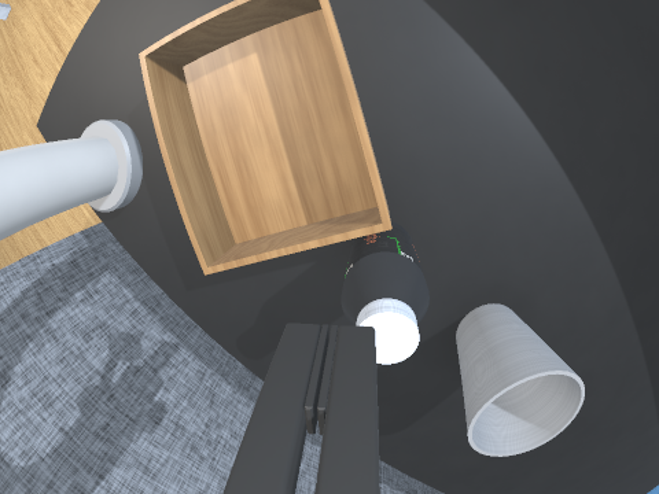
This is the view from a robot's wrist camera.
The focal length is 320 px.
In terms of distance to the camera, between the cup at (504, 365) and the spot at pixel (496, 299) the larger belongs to the spot at pixel (496, 299).
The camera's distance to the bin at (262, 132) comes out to 0.24 m.
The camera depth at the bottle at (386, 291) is 0.15 m.
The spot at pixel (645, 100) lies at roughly 0.17 m from the camera.
